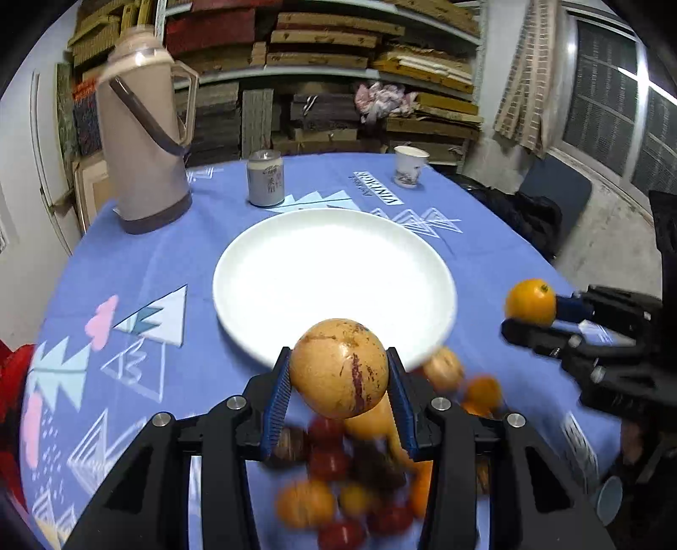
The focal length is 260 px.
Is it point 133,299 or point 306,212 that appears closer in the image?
point 133,299

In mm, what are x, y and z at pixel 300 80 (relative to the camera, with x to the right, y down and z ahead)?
(-210, -1104, 1045)

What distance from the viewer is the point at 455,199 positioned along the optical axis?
52.8 centimetres

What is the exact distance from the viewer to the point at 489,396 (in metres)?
0.178

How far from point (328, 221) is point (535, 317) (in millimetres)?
295

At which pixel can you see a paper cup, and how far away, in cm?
[409, 166], 50.6 cm

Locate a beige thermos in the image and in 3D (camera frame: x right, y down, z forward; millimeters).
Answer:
(144,140), at (-305, -231, 270)

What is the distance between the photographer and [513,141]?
117.3cm

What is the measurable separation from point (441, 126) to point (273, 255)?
1.504 metres

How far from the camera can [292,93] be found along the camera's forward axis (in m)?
1.088

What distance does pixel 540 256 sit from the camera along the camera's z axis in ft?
1.311

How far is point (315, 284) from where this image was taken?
29.5 cm

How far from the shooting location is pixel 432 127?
49.52 inches

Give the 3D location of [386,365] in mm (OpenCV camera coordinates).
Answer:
(20, 33, 106)

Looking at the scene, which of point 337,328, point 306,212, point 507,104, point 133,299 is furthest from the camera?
point 507,104

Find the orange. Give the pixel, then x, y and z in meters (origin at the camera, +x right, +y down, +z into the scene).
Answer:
[530,301], at (0.112, 0.008, 0.123)

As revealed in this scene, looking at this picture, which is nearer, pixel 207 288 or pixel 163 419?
pixel 163 419

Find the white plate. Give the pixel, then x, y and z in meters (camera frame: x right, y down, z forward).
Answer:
(237,271), at (-0.115, -0.019, 0.276)

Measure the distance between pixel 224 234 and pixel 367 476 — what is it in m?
0.364

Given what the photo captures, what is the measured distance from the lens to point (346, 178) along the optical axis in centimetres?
54.7

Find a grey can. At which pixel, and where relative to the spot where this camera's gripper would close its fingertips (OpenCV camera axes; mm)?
(265, 178), offset (-122, -217, 262)

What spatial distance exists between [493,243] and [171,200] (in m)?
0.586
